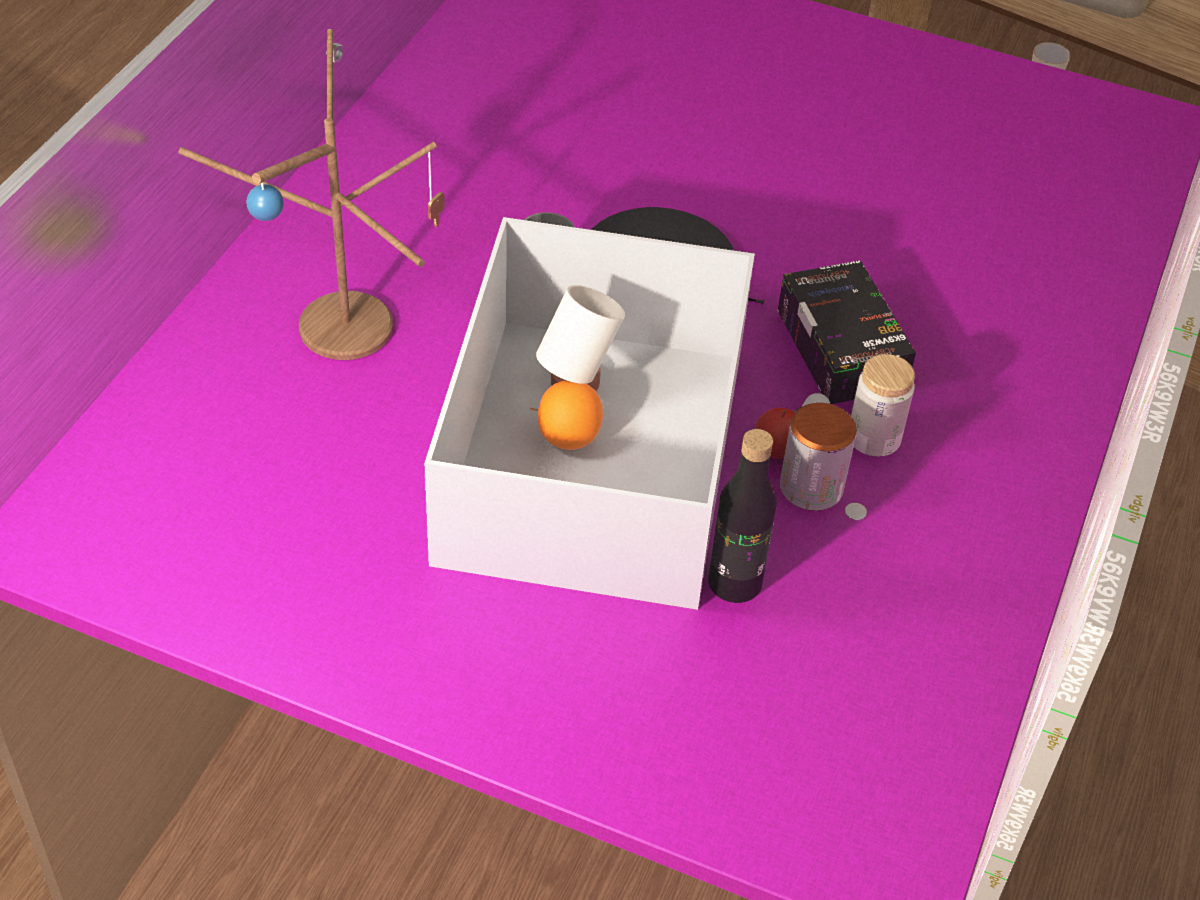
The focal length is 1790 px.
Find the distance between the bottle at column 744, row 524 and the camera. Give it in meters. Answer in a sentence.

Judging by eye, the bottle at column 744, row 524 is 1.86 metres from the camera.

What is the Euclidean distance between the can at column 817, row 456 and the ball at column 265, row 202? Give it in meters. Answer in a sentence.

The can at column 817, row 456 and the ball at column 265, row 202 are 0.66 metres apart.

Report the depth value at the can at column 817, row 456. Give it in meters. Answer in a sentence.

The can at column 817, row 456 appears at a camera distance of 1.98 metres.

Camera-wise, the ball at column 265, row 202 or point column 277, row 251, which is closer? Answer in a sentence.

Between the ball at column 265, row 202 and point column 277, row 251, the one that comes first in depth is the ball at column 265, row 202.

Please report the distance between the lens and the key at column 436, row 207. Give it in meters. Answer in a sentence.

From the viewpoint of this photo, the key at column 436, row 207 is 2.13 metres away.

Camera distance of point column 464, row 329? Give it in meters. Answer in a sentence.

The camera is separated from point column 464, row 329 by 2.23 metres.

